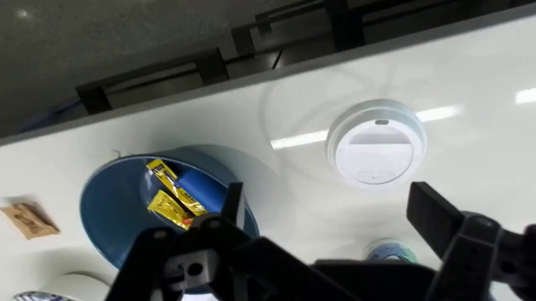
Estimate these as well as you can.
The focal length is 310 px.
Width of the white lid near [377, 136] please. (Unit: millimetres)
87mm

